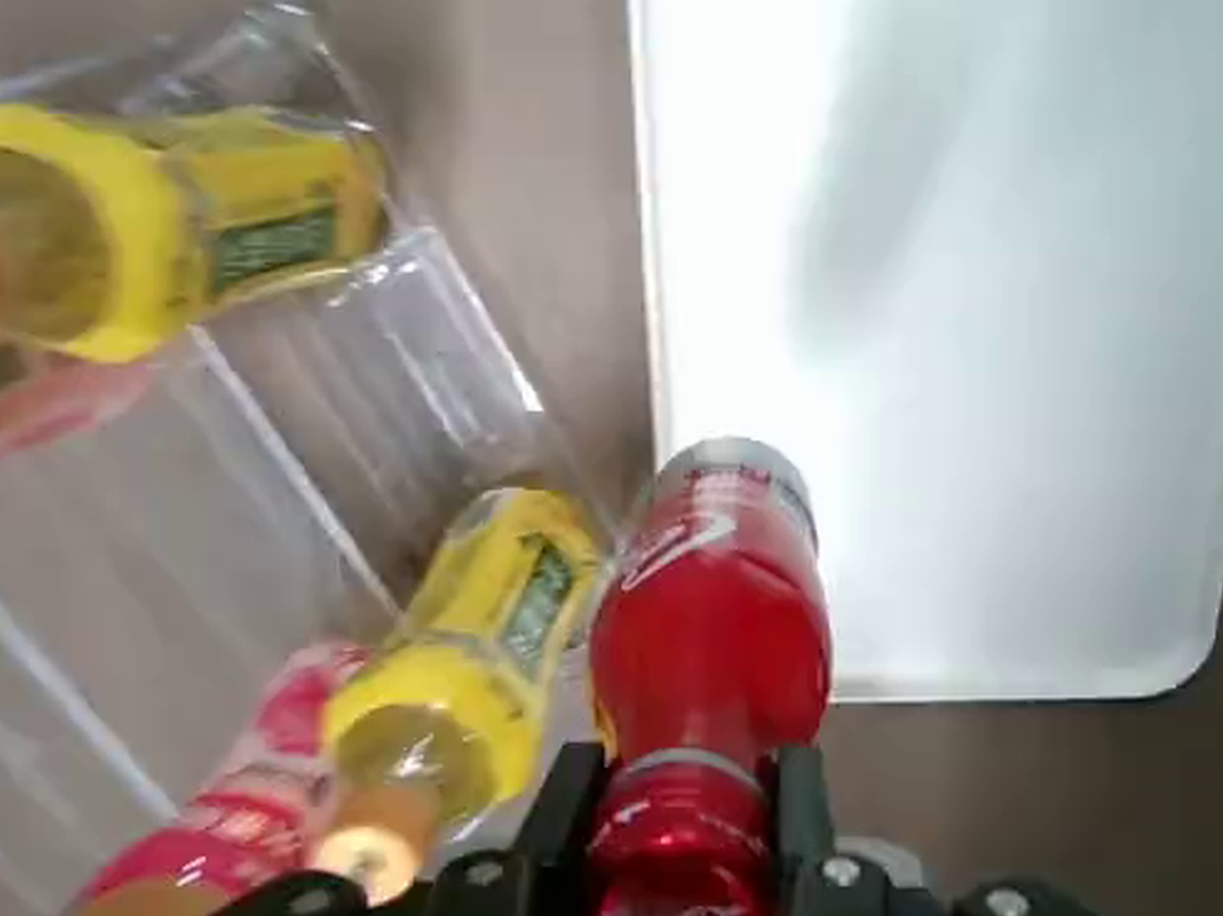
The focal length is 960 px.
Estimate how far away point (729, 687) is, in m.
0.163
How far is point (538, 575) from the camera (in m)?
0.385
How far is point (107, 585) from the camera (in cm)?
47.6
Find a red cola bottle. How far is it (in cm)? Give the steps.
Pixel: (719, 595)
Opposite edges: (597, 717), (823, 717)
Span in the image = 823 − 597 = 226 px
True span ≈ 4.1 cm
Depth = focal length × true span ÷ span in the image = 960 × 4.1 ÷ 226 = 17.4 cm
